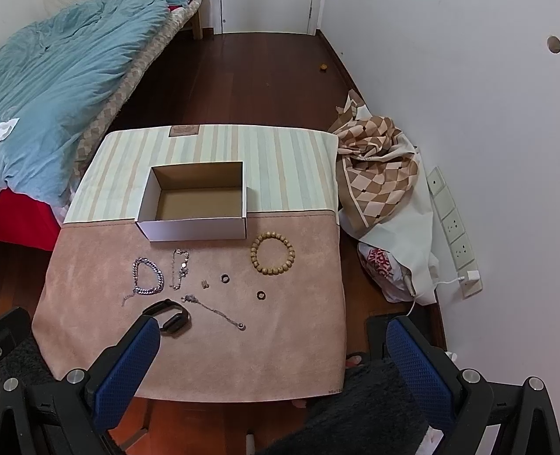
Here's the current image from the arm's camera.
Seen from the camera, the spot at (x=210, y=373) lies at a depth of 35.3 cm.
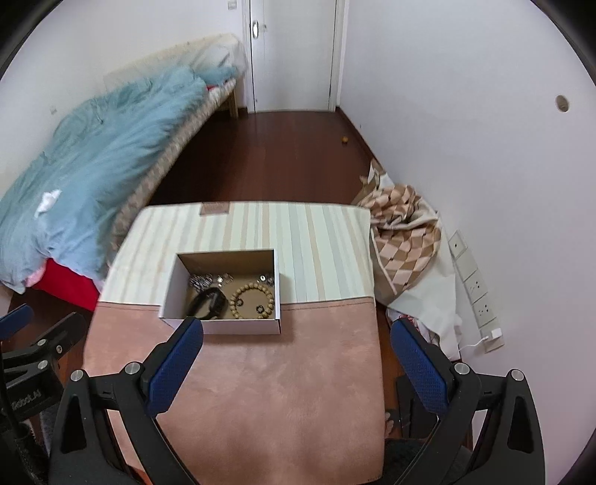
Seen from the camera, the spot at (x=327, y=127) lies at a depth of 184.8 cm.
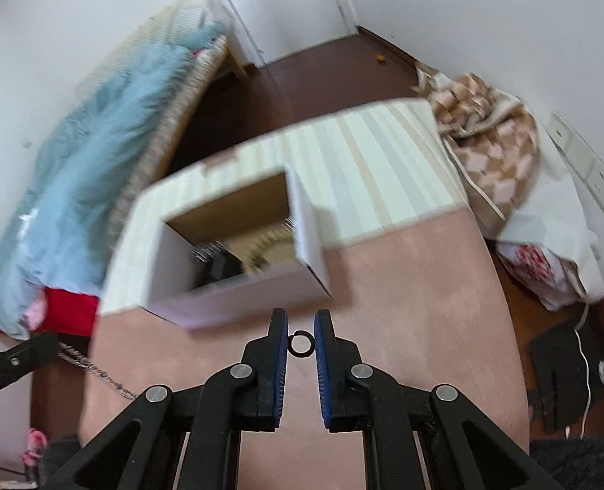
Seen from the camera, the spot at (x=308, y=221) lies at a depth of 25.4 cm.
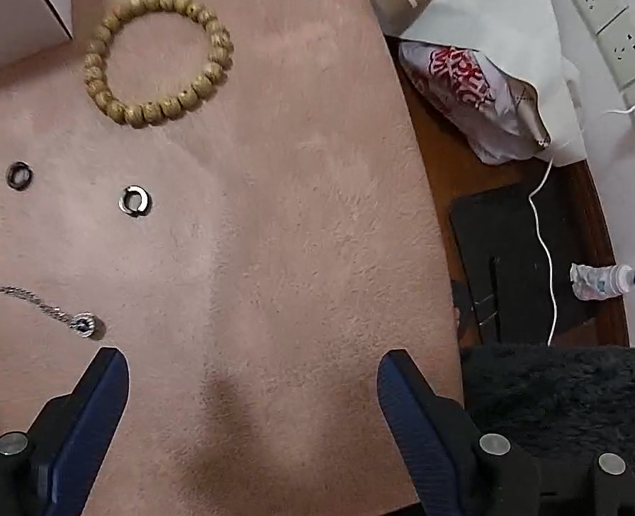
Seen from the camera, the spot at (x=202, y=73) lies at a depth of 19.1 cm.
